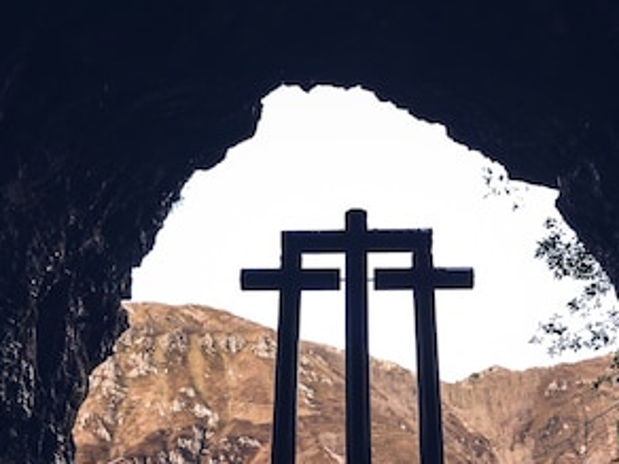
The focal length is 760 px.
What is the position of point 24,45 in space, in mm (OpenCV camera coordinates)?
(-2963, -1920, 8408)

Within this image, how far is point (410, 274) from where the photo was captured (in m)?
13.9

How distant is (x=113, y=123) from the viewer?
415 inches

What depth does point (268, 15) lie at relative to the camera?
1016cm

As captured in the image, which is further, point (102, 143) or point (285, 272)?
point (285, 272)

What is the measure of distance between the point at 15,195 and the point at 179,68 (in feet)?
8.69

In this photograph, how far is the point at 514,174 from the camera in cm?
1303

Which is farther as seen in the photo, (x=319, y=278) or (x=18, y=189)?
(x=319, y=278)

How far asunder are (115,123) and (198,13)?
199 cm

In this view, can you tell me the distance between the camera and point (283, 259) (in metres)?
14.0

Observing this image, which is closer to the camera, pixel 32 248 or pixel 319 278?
pixel 32 248

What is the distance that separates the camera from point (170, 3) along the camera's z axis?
9.24 meters

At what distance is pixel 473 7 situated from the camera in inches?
374

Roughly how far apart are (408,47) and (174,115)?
11.4 ft

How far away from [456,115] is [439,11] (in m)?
3.05

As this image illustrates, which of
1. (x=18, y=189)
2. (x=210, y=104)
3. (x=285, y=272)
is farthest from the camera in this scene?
(x=285, y=272)

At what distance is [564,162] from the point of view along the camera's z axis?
11.5 m

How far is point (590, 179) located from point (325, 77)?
14.2 ft

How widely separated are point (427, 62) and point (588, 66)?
7.99 ft

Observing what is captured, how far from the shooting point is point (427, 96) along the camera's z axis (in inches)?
484

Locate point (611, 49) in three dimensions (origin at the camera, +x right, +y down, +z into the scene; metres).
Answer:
(3.55, -2.12, 8.97)

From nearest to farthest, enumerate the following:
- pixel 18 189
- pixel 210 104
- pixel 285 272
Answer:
pixel 18 189 → pixel 210 104 → pixel 285 272

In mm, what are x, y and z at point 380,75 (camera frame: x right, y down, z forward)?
(1116, -2387, 11970)
